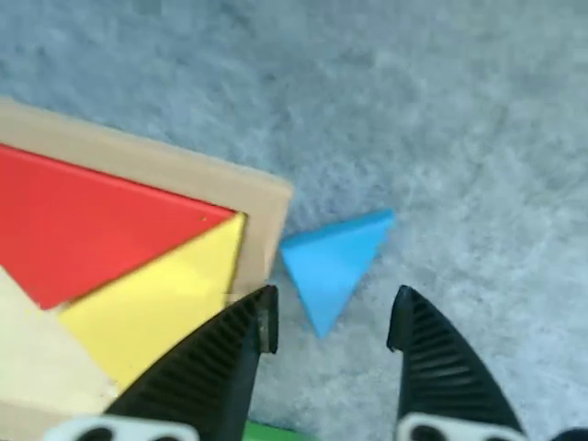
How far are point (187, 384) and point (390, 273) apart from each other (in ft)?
0.230

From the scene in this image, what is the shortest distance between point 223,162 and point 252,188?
0.042 feet

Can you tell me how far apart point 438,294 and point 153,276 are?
88 mm

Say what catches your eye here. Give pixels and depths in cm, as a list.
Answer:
- small blue triangle [333,258]: 12.2 cm

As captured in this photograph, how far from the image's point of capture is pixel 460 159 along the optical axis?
0.381ft

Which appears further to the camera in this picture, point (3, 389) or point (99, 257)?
point (3, 389)

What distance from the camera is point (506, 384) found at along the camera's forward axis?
14.5 centimetres

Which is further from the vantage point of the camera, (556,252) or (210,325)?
(556,252)

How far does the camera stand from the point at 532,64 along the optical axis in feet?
0.349

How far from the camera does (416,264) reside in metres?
0.129

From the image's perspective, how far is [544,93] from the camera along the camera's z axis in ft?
0.357

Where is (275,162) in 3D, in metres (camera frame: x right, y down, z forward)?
(-0.008, -0.017, 0.118)

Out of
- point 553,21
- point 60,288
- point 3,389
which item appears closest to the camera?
point 553,21

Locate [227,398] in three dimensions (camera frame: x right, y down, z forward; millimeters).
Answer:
(-15, 36, 83)

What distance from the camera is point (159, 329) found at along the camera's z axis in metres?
0.129

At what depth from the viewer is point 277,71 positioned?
0.356ft

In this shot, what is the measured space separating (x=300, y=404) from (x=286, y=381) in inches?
0.46

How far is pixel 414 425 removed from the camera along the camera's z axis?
0.074 m
